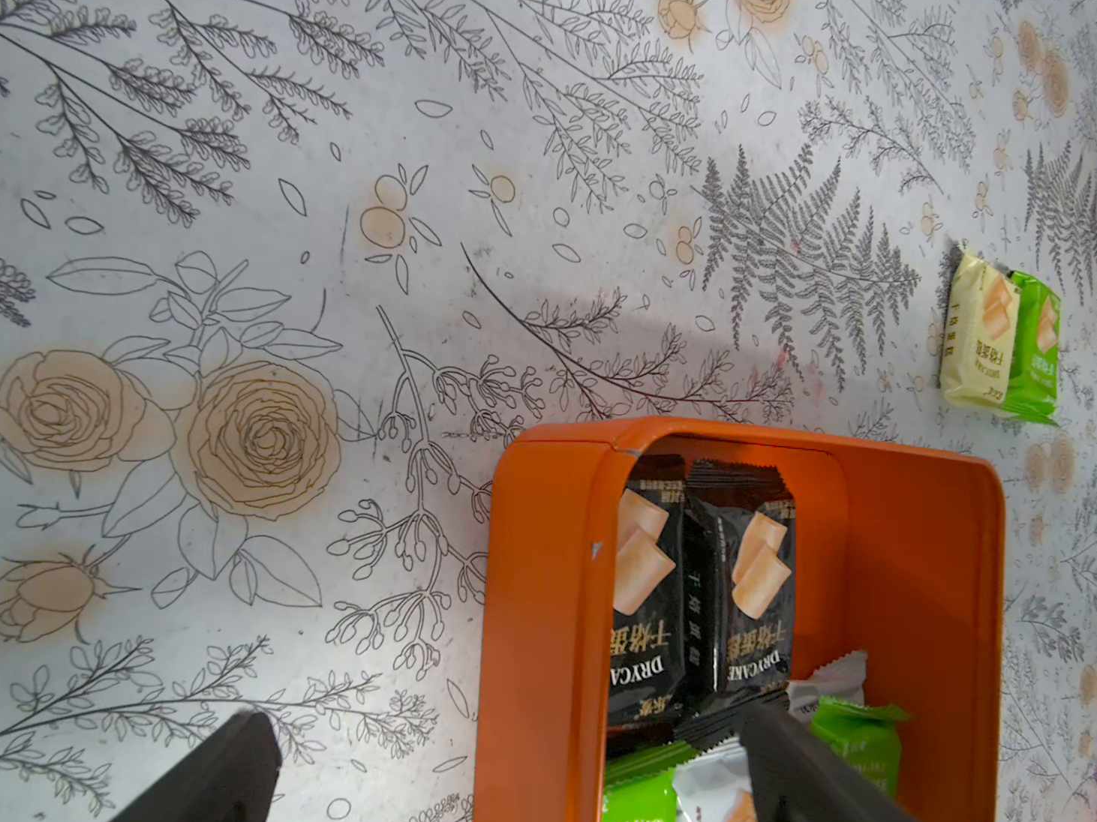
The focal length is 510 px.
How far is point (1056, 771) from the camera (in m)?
0.343
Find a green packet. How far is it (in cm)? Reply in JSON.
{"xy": [852, 727], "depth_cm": 20.0}
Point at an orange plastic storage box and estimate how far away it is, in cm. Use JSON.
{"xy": [897, 511], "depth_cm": 22.0}
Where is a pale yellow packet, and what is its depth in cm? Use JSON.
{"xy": [982, 315], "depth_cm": 27.0}
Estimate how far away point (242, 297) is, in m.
0.131
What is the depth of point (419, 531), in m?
0.152
